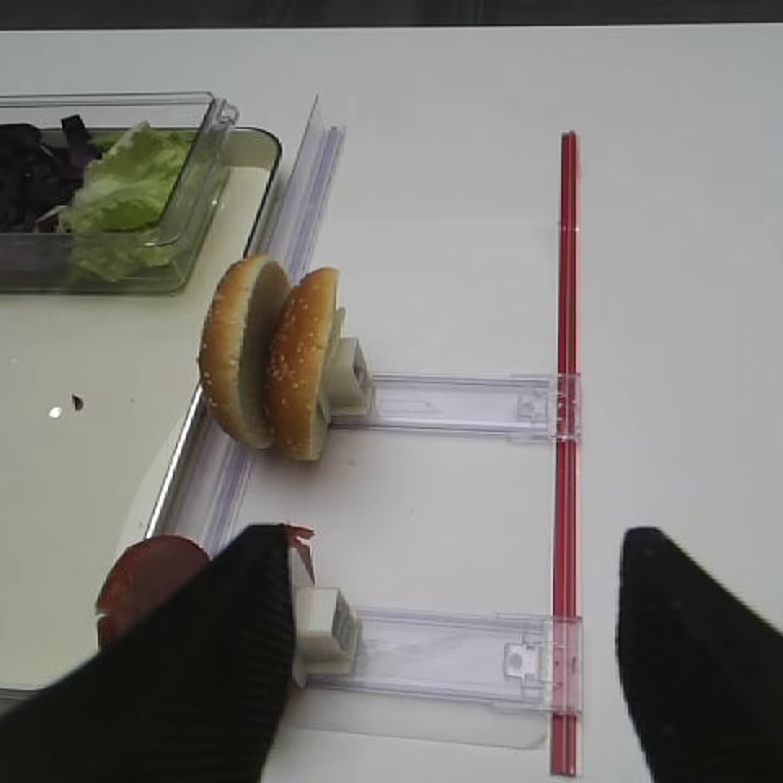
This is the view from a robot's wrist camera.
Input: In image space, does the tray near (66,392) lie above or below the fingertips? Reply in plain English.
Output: The tray near (66,392) appears above the fingertips in the shot.
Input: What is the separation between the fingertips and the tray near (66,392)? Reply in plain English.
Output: Straight-line range from the fingertips to the tray near (66,392): 37.8 centimetres.
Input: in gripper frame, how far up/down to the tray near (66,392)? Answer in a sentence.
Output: The TCP, moving up or down in the gripper's own frame to center on the tray near (66,392), needs to go 10.5 centimetres down.
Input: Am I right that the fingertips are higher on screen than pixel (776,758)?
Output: Yes.
